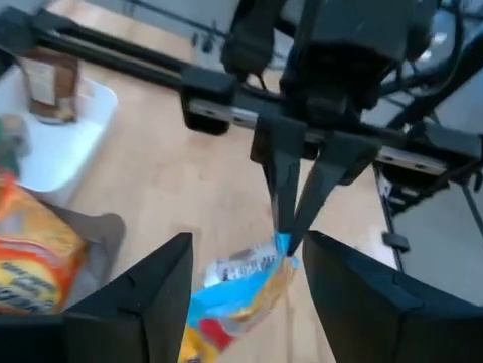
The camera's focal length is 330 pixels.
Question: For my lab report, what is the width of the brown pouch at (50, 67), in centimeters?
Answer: Just about 7.1 centimeters.

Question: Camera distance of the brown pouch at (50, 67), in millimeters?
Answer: It's roughly 426 millimeters from the lens.

